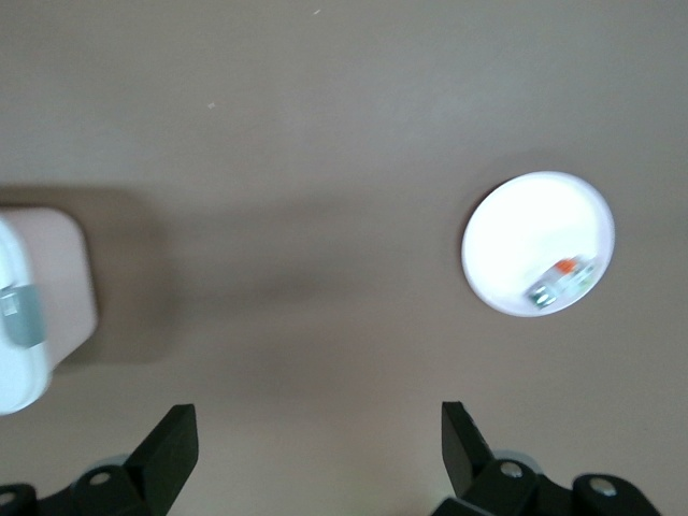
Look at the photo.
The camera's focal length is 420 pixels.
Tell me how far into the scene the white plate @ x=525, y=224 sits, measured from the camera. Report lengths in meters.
0.53 meters
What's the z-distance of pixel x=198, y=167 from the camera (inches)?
21 inches
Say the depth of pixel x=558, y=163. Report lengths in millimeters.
512 millimeters
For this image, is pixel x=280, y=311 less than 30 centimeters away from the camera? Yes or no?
no
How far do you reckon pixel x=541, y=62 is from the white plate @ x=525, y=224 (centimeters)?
19 centimeters
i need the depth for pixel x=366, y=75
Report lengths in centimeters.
50 centimeters
